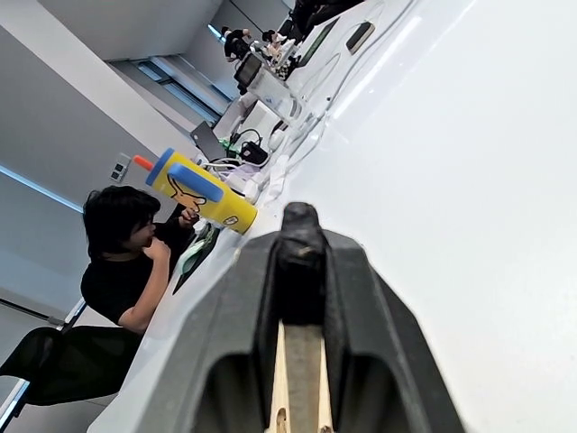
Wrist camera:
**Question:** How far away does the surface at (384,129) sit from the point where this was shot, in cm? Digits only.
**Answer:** 32.4

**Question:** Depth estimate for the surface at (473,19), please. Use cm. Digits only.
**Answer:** 29.4

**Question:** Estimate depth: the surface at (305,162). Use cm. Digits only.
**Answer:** 49.7

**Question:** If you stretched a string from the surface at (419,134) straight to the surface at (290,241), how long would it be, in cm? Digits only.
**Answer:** 23.8

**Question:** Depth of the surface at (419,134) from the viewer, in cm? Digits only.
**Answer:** 26.3

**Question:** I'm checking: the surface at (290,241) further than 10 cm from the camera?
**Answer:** nope

